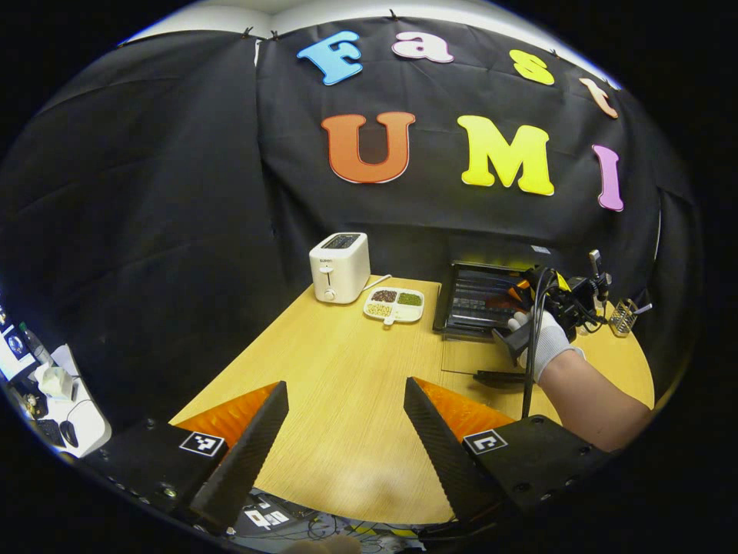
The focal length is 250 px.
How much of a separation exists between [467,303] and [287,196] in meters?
0.691

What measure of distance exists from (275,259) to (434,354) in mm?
665

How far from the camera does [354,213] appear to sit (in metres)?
0.766

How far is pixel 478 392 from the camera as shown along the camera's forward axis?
0.366m

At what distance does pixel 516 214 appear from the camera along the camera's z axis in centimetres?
63.7

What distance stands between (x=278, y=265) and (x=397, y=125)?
69.7 cm

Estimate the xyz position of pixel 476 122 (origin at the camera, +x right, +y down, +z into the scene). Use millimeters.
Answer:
(341, -533, 558)

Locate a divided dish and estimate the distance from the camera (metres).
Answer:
(395, 304), 0.611 metres

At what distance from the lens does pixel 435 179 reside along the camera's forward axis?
0.665 meters

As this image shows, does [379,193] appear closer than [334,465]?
No

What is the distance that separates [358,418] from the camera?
1.075 feet

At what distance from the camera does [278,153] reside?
68.0cm

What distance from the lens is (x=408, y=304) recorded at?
24.09 inches

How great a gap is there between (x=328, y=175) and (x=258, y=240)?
0.345 meters

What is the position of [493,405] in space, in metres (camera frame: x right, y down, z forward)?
(0.223, 0.249, 0.331)

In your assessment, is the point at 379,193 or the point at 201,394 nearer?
the point at 201,394

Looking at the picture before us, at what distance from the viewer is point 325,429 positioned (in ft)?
0.996

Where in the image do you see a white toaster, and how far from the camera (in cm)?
[340, 267], 58.4 cm

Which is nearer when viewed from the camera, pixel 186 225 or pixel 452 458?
pixel 452 458

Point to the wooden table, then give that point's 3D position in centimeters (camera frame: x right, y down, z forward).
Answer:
(336, 362), at (-6.1, 18.7, 44.7)
